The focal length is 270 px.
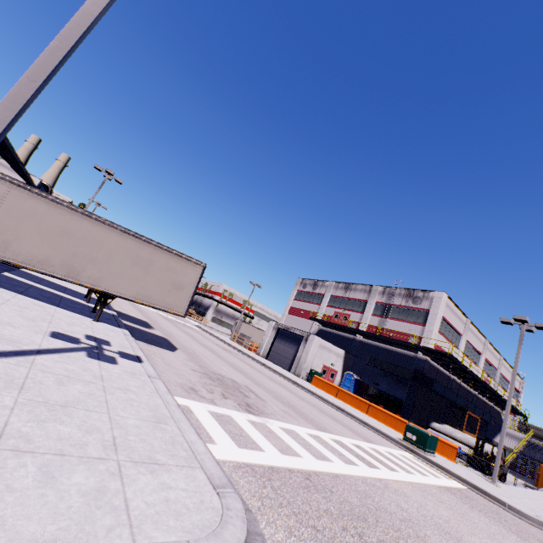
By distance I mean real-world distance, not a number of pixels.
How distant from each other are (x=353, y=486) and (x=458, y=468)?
13760mm

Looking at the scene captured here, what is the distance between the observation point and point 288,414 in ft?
37.4

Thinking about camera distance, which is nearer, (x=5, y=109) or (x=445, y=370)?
(x=5, y=109)

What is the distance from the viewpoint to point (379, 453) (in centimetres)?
1180

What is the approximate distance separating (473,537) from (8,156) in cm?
2517

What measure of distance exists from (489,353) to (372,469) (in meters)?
43.3

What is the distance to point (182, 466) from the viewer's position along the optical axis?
395 cm

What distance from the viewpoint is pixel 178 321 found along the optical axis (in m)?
36.0

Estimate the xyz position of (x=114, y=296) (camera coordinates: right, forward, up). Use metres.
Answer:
(-6.63, 11.45, -1.06)

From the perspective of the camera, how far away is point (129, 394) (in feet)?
18.3

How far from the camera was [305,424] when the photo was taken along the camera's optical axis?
10969 millimetres

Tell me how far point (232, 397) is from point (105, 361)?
482 centimetres

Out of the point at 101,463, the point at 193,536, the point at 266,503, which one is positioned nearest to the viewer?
the point at 193,536

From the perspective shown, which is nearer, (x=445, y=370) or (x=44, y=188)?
(x=445, y=370)

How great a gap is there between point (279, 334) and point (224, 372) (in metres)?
21.4

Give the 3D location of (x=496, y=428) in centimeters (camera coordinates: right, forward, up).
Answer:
(3298, 3975, -2292)

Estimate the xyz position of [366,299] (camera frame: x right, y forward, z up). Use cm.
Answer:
(1313, 3769, -383)

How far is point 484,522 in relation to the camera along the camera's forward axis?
8.70 m

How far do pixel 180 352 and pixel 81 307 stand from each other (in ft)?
17.0

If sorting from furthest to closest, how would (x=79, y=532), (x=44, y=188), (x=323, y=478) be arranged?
(x=44, y=188) > (x=323, y=478) > (x=79, y=532)

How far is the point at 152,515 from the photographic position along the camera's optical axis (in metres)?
2.85

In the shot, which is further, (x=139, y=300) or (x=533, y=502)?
(x=533, y=502)

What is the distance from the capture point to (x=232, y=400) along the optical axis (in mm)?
9695
